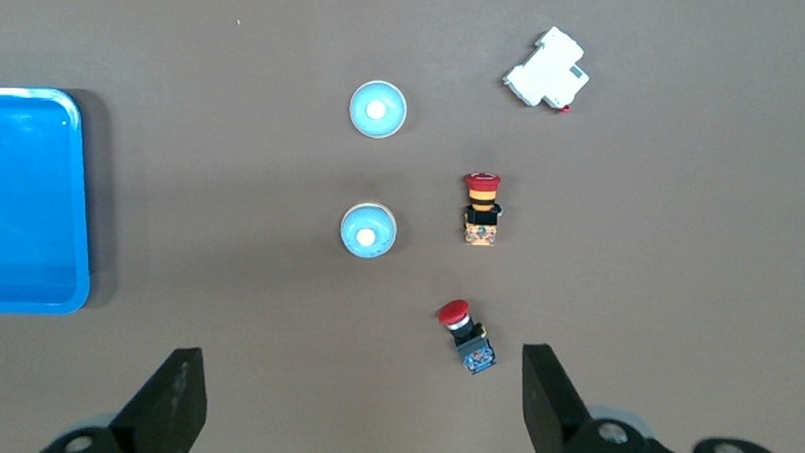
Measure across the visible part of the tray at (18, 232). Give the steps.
True size ≈ 26.2 cm
Edges: (18, 88), (18, 312)
Apparent size = 312 − 88 = 224 px
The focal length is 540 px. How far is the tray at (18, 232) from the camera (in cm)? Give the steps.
Depth = focal length × true size / apparent size = 540 × 26.2 / 224 = 63.2 cm
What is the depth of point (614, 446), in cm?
10.0
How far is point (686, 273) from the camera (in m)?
0.62
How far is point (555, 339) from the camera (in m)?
0.64
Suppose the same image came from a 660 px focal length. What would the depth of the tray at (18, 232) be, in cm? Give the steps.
Depth = focal length × true size / apparent size = 660 × 26.2 / 224 = 77.2 cm
